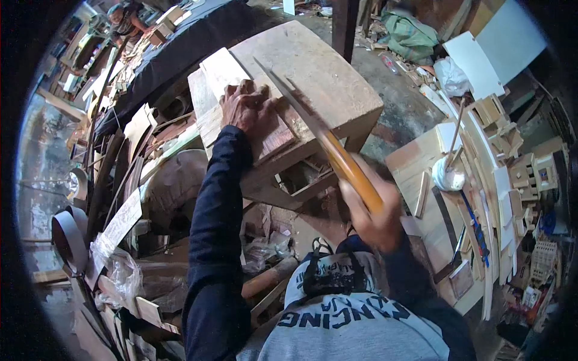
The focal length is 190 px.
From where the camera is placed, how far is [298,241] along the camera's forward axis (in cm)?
126.0

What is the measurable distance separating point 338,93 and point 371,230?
0.966ft

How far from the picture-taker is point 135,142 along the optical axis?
645 millimetres

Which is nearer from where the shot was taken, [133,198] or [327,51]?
[327,51]

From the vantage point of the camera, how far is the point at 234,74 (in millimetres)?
381

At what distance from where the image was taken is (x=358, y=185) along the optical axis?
9.14 inches

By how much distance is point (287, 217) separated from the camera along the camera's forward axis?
133.0cm

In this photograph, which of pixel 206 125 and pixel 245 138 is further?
pixel 206 125

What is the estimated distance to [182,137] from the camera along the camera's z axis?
115.0cm

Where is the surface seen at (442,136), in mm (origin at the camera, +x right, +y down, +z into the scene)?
(385, -134, 373)

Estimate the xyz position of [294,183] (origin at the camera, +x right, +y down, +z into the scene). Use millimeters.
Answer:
(-35, -25, 1347)

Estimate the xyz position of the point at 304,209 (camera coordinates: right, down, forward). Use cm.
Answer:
(3.9, 16.4, 132.6)

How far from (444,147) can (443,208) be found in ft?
0.540

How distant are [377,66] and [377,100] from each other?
157.2cm

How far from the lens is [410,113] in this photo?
129.4 cm

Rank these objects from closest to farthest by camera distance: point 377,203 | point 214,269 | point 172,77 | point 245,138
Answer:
point 377,203, point 214,269, point 245,138, point 172,77

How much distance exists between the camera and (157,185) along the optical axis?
986 mm

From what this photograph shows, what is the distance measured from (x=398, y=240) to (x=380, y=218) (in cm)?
5.9

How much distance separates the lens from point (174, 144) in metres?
1.130

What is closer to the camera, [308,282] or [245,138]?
[245,138]

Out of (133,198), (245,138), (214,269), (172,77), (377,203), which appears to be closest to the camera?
(377,203)

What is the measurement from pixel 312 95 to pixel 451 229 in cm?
49.6

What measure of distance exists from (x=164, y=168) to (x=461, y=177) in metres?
1.499
